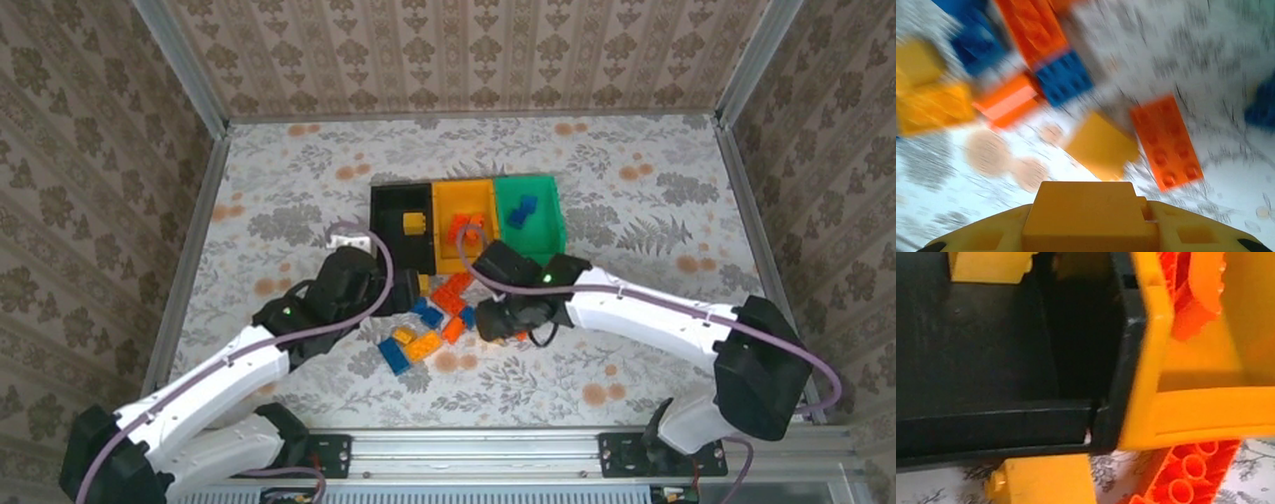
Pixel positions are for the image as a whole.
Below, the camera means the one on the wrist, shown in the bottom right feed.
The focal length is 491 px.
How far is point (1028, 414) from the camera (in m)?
0.20
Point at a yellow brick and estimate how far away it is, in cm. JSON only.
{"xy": [1043, 495], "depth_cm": 20.8}
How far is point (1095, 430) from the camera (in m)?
0.22
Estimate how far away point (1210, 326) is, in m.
0.30
